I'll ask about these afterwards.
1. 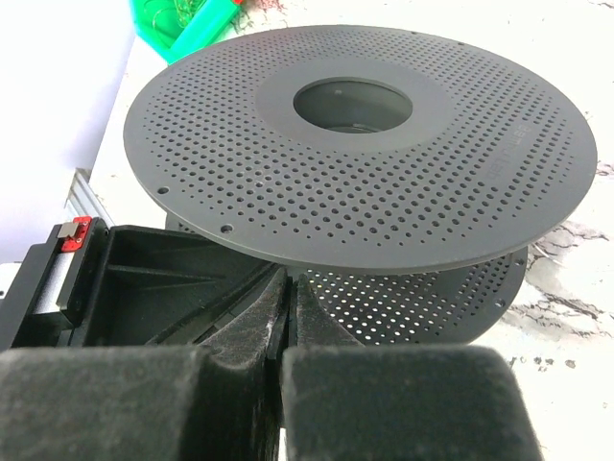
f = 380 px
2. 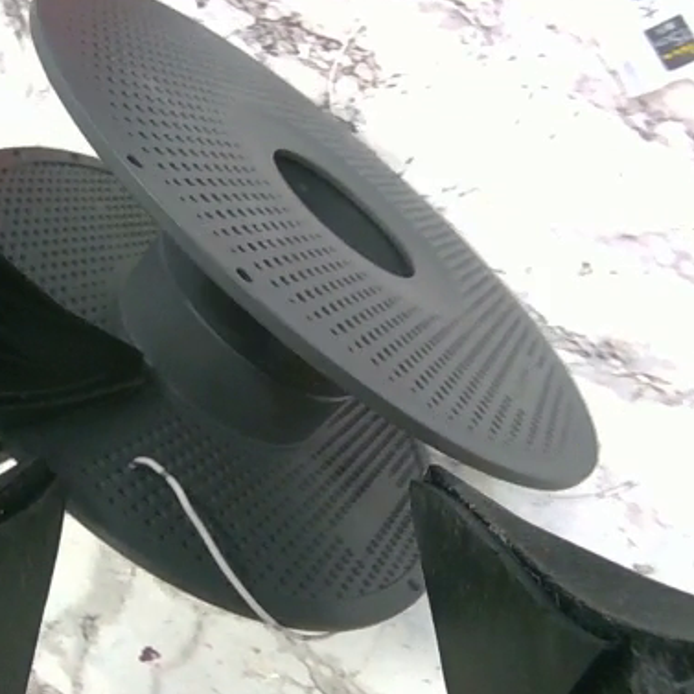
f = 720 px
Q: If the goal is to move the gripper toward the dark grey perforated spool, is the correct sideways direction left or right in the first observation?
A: Right.
